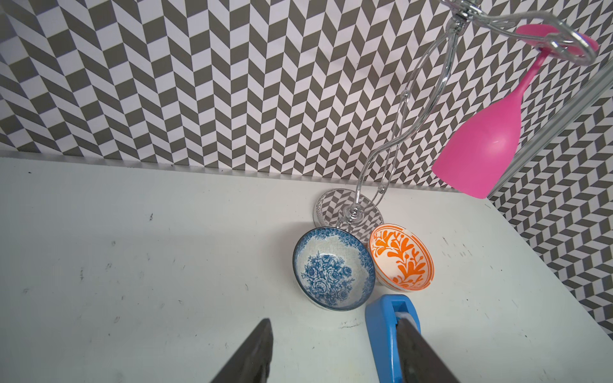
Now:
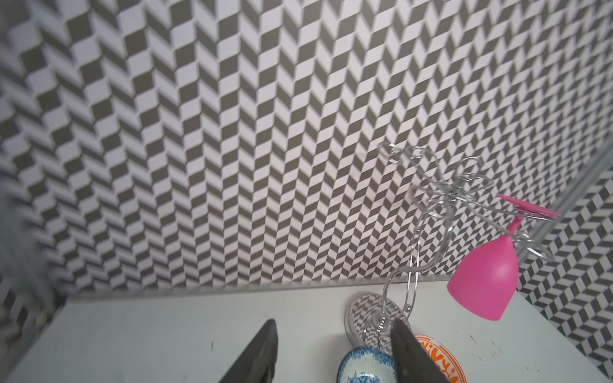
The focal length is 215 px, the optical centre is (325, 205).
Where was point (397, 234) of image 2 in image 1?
[382, 125]
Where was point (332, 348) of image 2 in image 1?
[296, 233]
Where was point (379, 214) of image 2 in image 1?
[364, 94]
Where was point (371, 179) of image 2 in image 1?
[358, 32]
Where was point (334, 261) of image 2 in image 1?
[307, 152]
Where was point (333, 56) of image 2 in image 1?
out of view
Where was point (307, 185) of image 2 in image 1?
[271, 24]
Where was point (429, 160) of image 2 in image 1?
[437, 12]
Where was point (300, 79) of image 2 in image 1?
out of view
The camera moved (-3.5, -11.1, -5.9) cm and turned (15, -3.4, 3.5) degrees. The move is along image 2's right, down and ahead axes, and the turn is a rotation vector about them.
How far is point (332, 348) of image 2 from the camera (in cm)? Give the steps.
Match in image 1: (296, 233)
Lens distortion: small, but non-square pixels can throw off triangulation
Depth by eye ≈ 41.2 cm
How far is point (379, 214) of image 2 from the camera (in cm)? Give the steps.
Match in image 1: (364, 94)
Lens distortion: small, but non-square pixels can throw off triangulation
Depth by eye ≈ 49.9 cm
